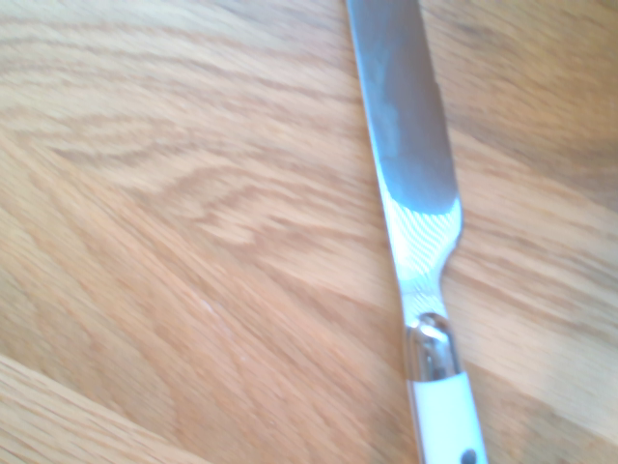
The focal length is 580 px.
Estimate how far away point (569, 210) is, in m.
0.143
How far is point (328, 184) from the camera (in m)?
0.144
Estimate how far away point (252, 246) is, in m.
0.145
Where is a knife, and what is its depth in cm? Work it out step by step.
Pixel: (404, 110)
Edge pixels: (389, 236), (461, 225)
Size in the image = √((461 - 389)² + (236 - 225)²) = 73 px
True size ≈ 1.8 cm
Distance from the camera = focal length × true size / size in the image = 580 × 1.8 / 73 = 14.3 cm
